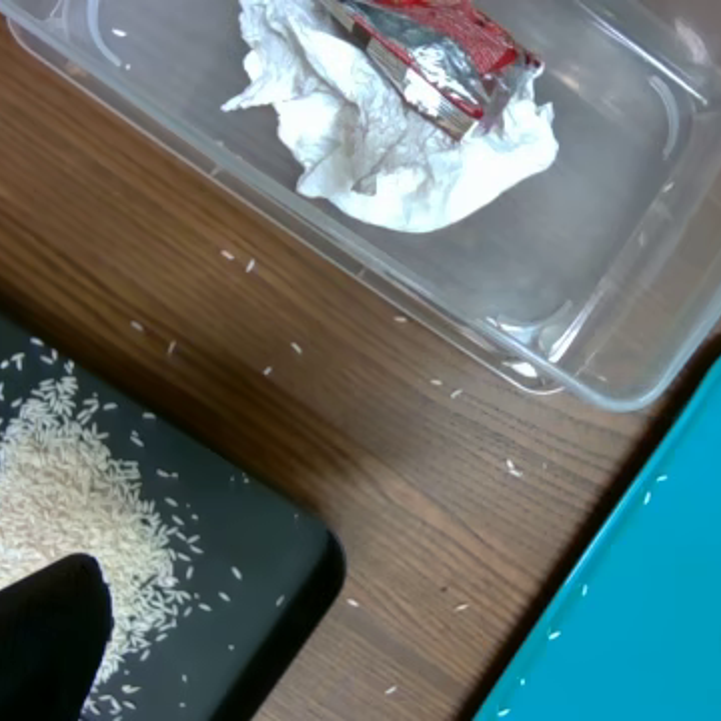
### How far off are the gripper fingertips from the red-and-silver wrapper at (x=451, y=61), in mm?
233 millimeters.

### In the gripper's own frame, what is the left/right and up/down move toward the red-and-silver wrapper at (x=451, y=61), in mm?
Right by 13 millimeters; up by 66 millimeters.

